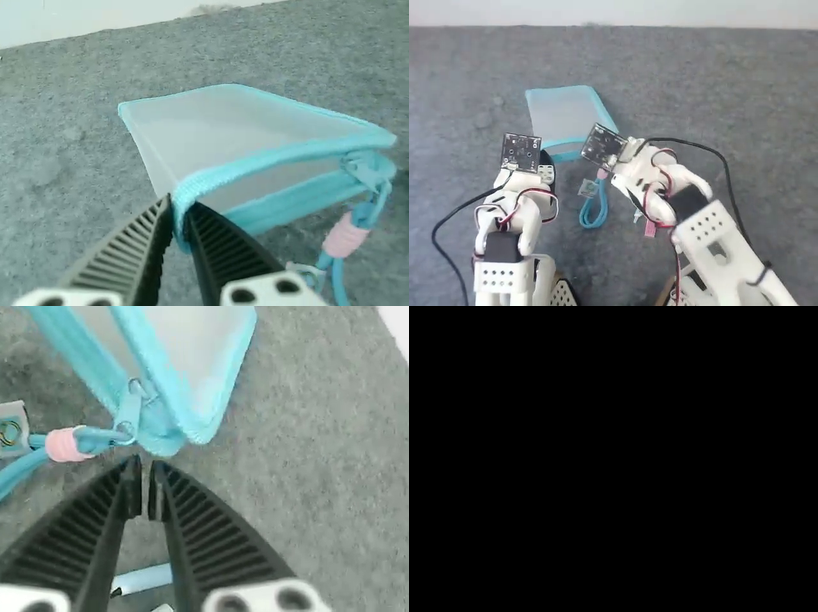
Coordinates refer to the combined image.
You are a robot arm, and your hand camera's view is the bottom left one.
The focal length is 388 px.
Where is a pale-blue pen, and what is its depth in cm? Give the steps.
Location: (142, 578)
Edge pixels: (137, 570), (143, 591)
Span in the image = √((143 − 137)² + (591 − 570)²) = 22 px
Real span ≈ 1.2 cm
Depth = focal length × real span / span in the image = 388 × 1.2 / 22 = 21.2 cm
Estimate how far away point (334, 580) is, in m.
0.284
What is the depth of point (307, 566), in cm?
27.8
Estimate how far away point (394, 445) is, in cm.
35.0
